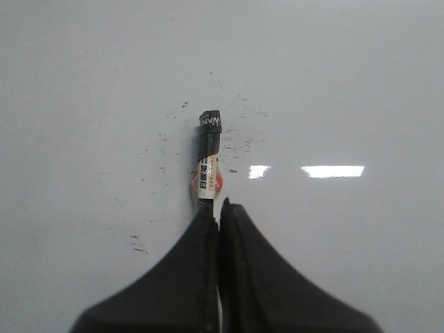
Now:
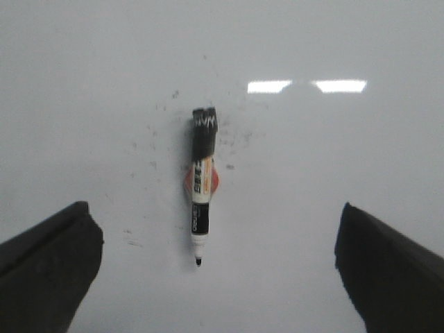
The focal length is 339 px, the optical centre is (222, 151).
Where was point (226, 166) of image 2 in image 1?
[229, 170]
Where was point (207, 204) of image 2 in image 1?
[211, 200]
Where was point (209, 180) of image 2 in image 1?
[214, 177]
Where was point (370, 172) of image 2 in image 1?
[367, 174]
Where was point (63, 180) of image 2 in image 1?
[77, 184]
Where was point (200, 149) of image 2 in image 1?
[206, 146]
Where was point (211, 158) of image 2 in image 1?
[216, 157]
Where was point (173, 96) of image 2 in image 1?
[182, 107]
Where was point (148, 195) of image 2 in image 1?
[156, 198]
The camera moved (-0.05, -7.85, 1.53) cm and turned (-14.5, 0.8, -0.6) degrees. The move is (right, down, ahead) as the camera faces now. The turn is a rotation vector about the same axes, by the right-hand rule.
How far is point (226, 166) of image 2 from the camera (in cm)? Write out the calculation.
In image 1: (229, 170)
Lens distortion: small
Without the rotation = (229, 170) rotated by (14.5, -0.8, 0.6) degrees = (225, 83)
Disparity in y = 83 - 166 = -83 px
Pixels from centre = 83 - 151 = -68 px
Depth = (focal length * move down - pixels from centre * move ahead) / disparity = (339 * (-7.85) - (-68) * 1.53) / (-83) = (-2661.15 - (-104.04)) / (-83) = -2557.11 / (-83) = 30.8 cm
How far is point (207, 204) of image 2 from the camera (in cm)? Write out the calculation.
In image 1: (211, 200)
Lens distortion: small
Without the rotation = (211, 200) rotated by (14.5, -0.8, 0.6) degrees = (206, 114)
Disparity in y = 114 - 204 = -90 px
Pixels from centre = 114 - 151 = -37 px
Depth = (focal length * move down - pixels from centre * move ahead) / disparity = (339 * (-7.85) - (-37) * 1.53) / (-90) = (-2661.15 - (-56.61)) / (-90) = -2604.54 / (-90) = 28.9 cm
